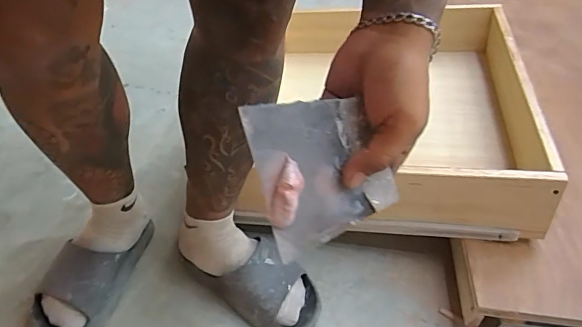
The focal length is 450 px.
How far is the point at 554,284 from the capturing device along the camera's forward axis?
2.107ft

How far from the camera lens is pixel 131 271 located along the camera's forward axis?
731mm

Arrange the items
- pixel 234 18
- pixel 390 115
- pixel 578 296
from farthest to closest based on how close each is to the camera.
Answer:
pixel 578 296, pixel 234 18, pixel 390 115

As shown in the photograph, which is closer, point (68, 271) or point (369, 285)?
point (68, 271)

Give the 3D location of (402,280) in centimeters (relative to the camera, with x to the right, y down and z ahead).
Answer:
(18.9, 19.9, 76.5)

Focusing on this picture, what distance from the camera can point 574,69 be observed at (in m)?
1.197

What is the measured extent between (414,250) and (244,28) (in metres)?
0.536

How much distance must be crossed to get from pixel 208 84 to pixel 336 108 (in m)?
0.229

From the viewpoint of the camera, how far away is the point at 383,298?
73.3 cm

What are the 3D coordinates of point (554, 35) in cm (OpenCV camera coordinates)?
(76.6, -37.1, 131.1)

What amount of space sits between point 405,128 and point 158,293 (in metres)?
0.548

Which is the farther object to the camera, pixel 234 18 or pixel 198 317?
pixel 198 317

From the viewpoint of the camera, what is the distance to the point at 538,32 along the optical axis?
1.311m

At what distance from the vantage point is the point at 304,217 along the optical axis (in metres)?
0.313

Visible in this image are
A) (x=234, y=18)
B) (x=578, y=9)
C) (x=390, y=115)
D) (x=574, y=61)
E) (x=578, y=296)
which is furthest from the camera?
(x=578, y=9)

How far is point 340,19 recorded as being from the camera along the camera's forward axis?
4.682ft

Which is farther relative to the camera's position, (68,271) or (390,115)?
(68,271)

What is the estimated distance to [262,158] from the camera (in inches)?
12.11

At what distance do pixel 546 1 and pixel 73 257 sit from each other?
58.19 inches

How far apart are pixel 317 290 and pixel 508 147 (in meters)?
0.444

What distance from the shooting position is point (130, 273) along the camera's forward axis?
0.728m

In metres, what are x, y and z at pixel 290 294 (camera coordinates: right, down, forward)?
(0.000, 0.197, 0.681)

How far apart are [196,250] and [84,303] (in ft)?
0.574
